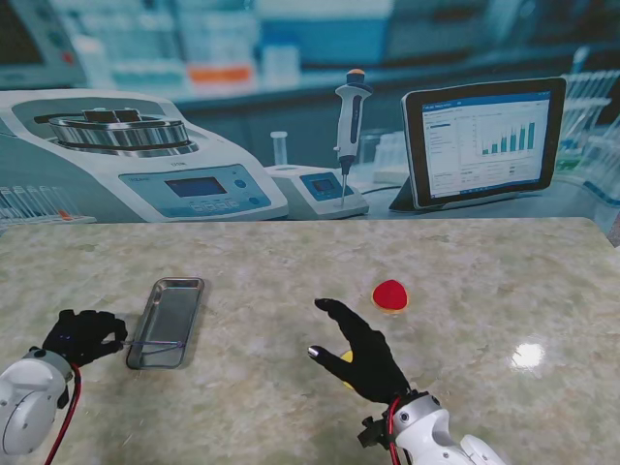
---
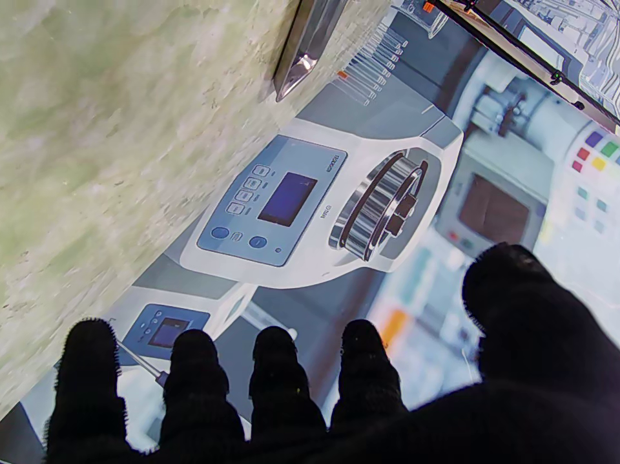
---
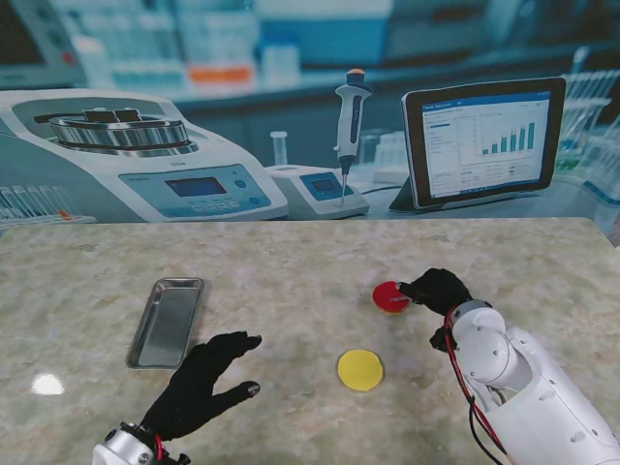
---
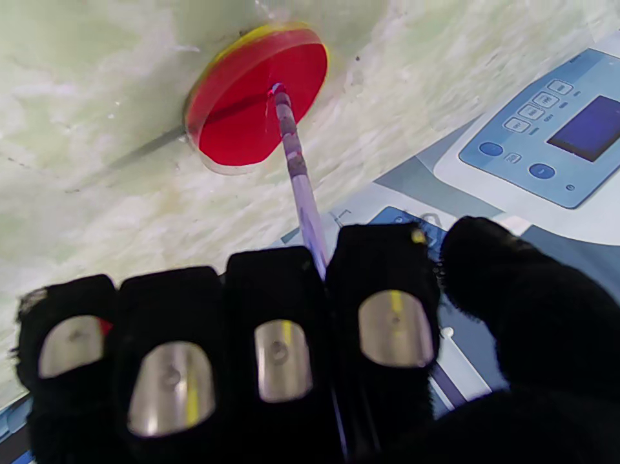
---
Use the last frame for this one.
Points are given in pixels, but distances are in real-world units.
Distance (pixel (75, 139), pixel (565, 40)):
531 mm
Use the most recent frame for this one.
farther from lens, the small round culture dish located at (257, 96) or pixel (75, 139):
the small round culture dish located at (257, 96)
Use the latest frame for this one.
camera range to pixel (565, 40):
436 mm
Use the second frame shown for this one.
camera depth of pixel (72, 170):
218 mm
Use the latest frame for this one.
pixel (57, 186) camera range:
145 mm
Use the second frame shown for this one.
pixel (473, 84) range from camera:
1080 mm
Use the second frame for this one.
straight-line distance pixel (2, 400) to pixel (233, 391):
295 mm
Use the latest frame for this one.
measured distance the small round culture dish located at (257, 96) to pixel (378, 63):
100 mm
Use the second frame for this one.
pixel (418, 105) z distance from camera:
969 mm
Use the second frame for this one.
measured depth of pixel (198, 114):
329 mm
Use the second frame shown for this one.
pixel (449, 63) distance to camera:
1083 mm
